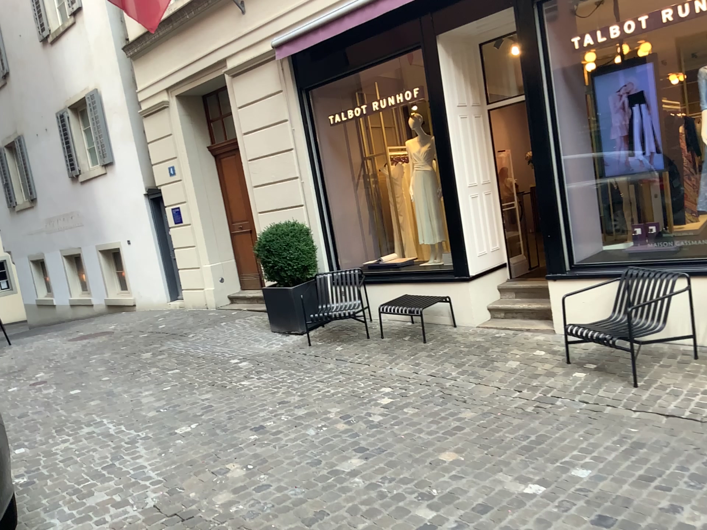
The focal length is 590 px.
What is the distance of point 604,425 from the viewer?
3826 millimetres

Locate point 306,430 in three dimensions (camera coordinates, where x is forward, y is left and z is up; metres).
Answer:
(4.23, 0.29, -1.19)

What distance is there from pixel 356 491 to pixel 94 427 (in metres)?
2.64

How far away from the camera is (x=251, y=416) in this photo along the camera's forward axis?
4660 millimetres

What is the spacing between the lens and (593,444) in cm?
356

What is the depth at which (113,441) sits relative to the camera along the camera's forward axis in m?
4.40

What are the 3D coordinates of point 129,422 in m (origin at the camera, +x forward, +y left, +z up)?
(4.86, 1.80, -1.30)

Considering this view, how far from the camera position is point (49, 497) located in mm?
3516

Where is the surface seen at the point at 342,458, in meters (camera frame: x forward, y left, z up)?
(3.69, 0.03, -1.22)

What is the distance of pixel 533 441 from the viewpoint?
144 inches

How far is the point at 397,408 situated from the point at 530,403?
3.23 feet

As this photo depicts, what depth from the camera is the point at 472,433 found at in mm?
3893

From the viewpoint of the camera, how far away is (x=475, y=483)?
3205 mm

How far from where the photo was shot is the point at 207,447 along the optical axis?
411 centimetres
